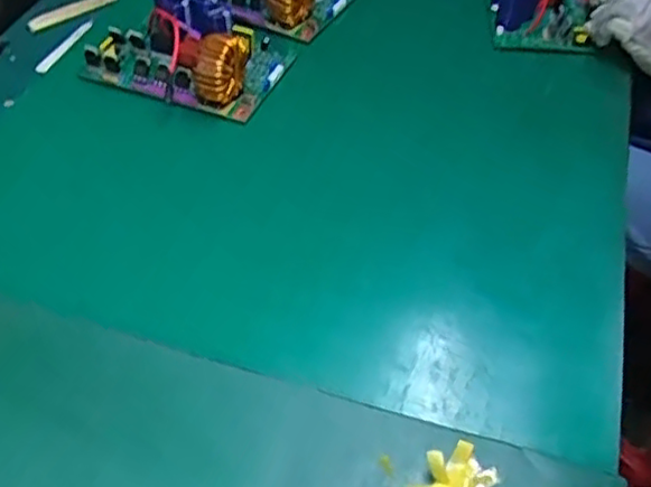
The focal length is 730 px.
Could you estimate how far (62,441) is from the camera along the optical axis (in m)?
0.487

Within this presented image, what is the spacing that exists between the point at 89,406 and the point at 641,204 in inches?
24.38

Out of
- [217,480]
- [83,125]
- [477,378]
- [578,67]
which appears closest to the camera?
[217,480]

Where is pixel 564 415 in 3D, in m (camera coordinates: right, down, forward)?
(0.167, 0.121, 0.514)

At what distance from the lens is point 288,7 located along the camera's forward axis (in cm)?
78.0

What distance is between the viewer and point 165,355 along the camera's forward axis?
1.759ft

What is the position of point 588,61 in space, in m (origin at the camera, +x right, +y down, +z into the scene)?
(0.289, -0.200, 0.801)

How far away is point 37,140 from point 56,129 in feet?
0.068

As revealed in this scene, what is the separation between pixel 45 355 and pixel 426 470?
0.283 metres

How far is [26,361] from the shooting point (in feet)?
1.729

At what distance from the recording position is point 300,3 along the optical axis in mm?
792

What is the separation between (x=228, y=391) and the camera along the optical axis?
1.708ft

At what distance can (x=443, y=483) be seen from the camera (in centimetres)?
46.5

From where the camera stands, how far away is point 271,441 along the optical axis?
497 millimetres

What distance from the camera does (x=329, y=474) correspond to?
0.483m

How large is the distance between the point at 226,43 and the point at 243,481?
1.330 feet

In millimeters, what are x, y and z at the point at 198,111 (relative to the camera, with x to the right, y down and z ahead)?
(-124, -130, 716)

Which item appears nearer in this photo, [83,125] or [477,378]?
[477,378]

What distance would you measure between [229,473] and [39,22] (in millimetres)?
573

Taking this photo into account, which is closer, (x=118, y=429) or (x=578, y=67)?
(x=118, y=429)

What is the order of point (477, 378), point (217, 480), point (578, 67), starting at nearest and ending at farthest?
1. point (217, 480)
2. point (477, 378)
3. point (578, 67)

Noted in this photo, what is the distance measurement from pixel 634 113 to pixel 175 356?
22.54 inches
